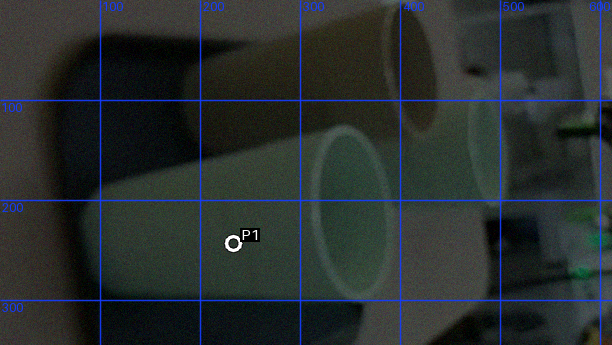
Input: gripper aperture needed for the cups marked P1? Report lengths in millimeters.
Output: Roughly 75 mm.
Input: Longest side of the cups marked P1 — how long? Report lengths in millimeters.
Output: Roughly 171 mm.
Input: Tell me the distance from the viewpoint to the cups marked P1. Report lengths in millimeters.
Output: Roughly 411 mm.
